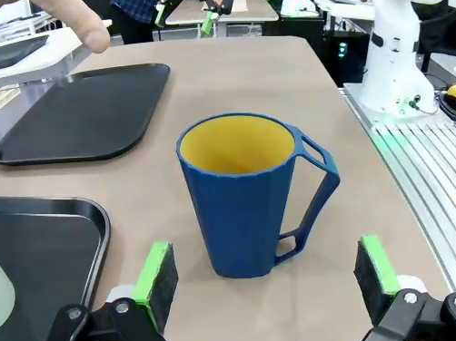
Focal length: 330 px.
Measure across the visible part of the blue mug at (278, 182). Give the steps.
Actual size ≈ 10.0 cm
Endpoints: (194, 209), (334, 166)
Apparent size = √((334 − 194)² + (209 − 166)²) = 146 px
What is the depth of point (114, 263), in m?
0.26
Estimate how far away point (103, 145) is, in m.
0.41
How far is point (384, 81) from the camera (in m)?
0.74
